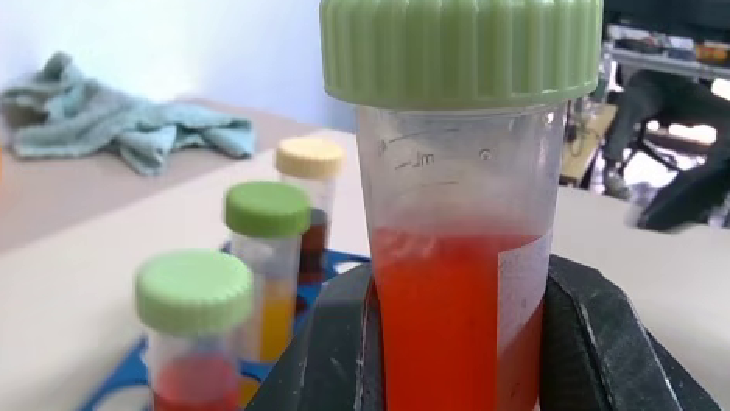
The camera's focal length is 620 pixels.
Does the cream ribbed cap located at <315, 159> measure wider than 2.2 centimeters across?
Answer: Yes.
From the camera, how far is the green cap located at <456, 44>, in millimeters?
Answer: 66 millimeters.
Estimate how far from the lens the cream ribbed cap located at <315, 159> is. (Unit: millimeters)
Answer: 302 millimeters.
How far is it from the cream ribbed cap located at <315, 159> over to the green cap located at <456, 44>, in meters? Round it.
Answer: 0.24 meters.
